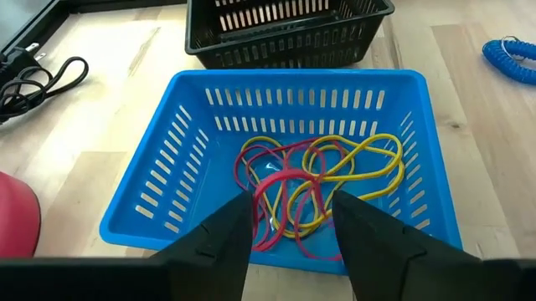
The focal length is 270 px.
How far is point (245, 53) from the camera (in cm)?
20.4
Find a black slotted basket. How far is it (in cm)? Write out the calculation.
Position in the image: (285, 38)
Edges: (186, 34), (375, 34)
Size in pixels = 375 - 186 = 189 px
Actual size ≈ 14.7 cm
Depth = focal length · actual size / size in pixels = 270 · 14.7 / 189 = 21.0 cm
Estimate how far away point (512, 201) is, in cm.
16.1
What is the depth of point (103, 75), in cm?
28.6
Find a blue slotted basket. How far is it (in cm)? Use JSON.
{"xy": [160, 188], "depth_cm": 15.6}
